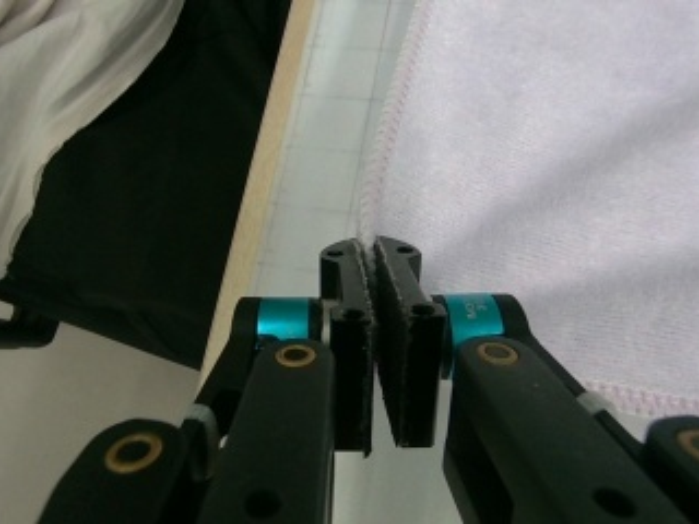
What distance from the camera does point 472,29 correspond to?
0.16 m

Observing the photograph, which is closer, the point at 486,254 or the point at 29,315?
the point at 486,254

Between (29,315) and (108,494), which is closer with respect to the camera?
(108,494)

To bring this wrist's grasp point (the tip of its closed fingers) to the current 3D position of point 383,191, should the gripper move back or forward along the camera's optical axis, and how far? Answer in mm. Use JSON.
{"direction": "forward", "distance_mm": 29}

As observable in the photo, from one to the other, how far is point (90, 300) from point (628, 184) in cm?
30.0

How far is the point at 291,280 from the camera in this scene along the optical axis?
0.14 metres

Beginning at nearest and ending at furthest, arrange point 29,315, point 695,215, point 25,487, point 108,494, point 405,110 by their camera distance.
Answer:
1. point 108,494
2. point 695,215
3. point 405,110
4. point 29,315
5. point 25,487

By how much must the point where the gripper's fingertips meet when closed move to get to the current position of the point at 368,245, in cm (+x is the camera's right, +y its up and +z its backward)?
(0.4, 1.1, -1.1)

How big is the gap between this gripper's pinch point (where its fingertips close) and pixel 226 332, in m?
0.05

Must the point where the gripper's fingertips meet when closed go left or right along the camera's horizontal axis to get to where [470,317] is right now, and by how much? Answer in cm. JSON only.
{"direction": "right", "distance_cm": 2.0}

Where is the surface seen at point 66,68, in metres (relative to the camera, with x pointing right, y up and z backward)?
(-0.179, 0.122, -0.286)

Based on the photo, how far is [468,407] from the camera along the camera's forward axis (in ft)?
0.23

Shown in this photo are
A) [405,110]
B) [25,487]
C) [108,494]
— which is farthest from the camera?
[25,487]

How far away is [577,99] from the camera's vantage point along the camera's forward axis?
0.15m

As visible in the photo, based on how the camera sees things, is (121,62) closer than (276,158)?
No

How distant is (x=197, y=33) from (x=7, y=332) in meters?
0.33

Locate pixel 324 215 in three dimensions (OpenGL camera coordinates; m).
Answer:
(-0.008, 0.014, -0.146)

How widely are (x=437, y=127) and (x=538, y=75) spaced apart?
0.04 m

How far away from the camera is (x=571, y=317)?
12.4 centimetres

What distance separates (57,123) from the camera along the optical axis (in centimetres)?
28.2

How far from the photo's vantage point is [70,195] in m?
0.28

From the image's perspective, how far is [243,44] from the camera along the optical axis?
0.33 meters

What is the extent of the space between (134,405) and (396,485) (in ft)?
2.51

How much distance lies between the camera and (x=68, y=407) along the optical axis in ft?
2.55

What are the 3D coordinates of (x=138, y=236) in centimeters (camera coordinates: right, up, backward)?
(-12.9, 1.5, -28.2)

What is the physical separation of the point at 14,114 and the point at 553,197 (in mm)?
311

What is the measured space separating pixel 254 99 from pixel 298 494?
31.1 centimetres
